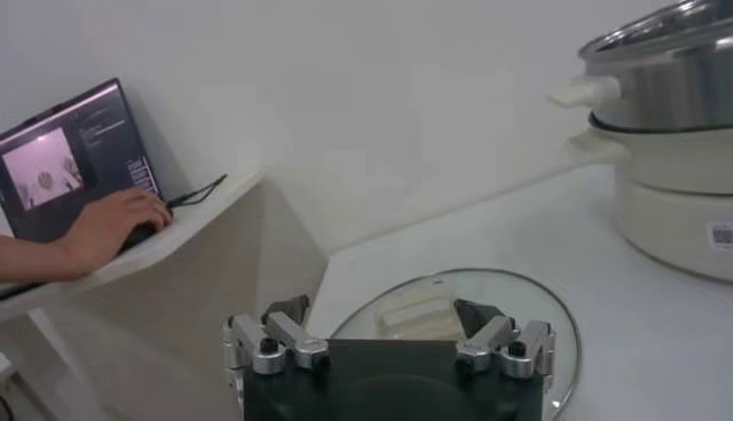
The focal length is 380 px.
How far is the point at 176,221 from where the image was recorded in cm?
52.6

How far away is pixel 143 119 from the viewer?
2.257ft

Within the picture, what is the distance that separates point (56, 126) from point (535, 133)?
85.5 cm

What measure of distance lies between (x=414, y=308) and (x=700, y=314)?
0.238 meters

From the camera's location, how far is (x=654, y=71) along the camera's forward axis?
11.18 inches

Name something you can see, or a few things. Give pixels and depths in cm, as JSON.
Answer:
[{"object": "lid", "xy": [537, 300], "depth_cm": 39.2}, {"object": "steamer", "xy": [676, 150], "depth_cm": 29.4}]

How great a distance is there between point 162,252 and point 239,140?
0.323m

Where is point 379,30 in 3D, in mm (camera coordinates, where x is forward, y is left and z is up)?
(605, -18, 293)

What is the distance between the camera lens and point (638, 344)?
305 millimetres

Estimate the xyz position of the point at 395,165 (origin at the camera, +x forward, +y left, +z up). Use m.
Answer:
(0.679, -0.049, 0.084)

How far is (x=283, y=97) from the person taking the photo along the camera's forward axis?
654 millimetres

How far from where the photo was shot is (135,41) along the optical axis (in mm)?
644

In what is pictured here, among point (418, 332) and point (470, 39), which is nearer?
point (418, 332)

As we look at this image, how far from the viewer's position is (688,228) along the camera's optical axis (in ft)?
1.044

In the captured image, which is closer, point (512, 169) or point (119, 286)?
point (512, 169)

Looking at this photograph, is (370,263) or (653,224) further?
(370,263)

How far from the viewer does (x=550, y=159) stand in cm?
65.3

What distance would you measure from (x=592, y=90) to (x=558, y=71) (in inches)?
12.44
